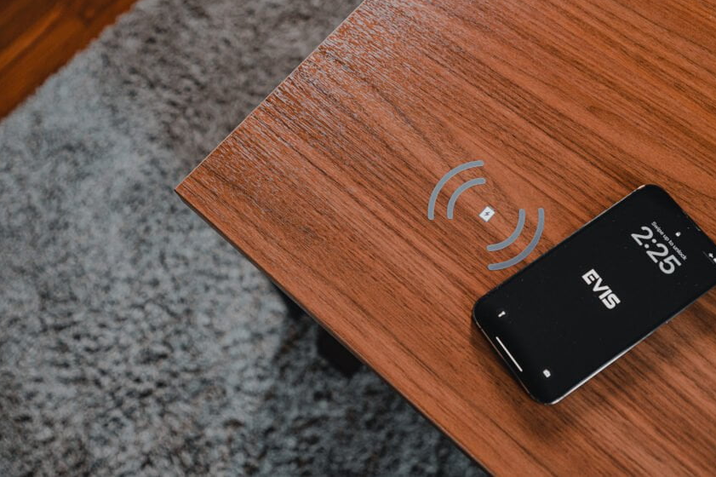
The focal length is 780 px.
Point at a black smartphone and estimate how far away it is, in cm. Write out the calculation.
Location: (600, 293)
Edge pixels: (502, 358), (697, 227)
Size in the image = sqrt((697 - 502)^2 + (358 - 227)^2) = 235 px
Real size: about 14.0 cm
Depth = focal length * real size / size in the image = 780 * 14.0 / 235 = 46.5 cm
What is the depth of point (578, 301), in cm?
46.6
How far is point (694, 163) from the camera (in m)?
0.492
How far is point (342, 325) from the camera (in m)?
0.480
